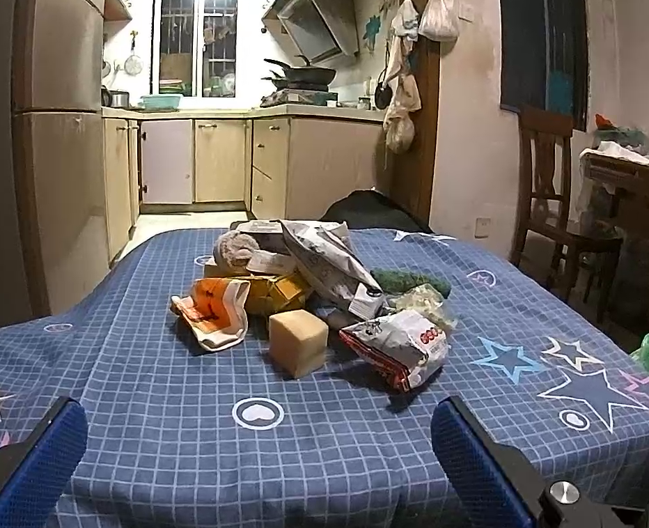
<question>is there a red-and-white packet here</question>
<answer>yes</answer>
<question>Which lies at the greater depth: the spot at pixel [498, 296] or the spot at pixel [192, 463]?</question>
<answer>spot at pixel [498, 296]</answer>
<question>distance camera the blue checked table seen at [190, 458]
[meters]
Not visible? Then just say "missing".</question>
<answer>0.234</answer>
